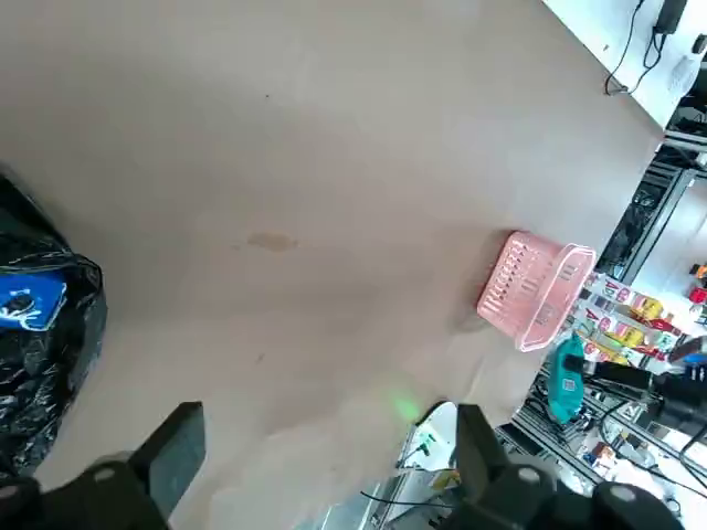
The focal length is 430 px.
What forward distance along the tool axis separates the fingertips from the bag at 45,364? Answer: Approx. 11.2 in
The bag at 45,364, relative to the gripper: left side or right side? Answer: Left
